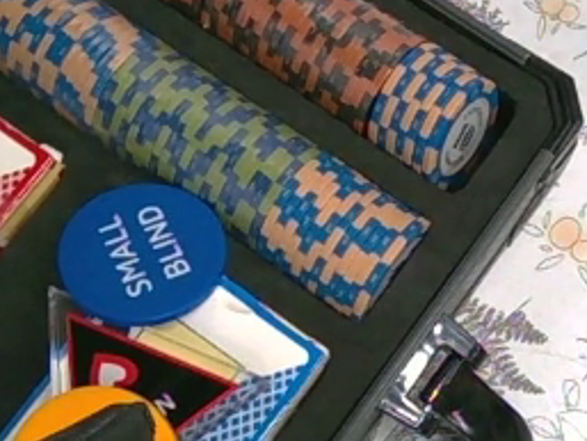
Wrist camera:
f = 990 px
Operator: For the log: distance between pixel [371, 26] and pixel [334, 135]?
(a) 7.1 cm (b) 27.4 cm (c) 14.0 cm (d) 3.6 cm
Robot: d
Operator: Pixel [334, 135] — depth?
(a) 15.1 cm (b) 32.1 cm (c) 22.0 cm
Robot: b
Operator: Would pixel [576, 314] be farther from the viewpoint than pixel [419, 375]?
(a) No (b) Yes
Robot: b
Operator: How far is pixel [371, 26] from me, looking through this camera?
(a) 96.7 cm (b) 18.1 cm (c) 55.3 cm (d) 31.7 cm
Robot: d
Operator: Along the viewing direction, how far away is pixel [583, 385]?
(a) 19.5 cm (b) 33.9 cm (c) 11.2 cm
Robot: b
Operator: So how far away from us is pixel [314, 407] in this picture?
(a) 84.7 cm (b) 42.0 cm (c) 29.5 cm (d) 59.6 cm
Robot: c
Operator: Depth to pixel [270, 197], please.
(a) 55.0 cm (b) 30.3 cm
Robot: b
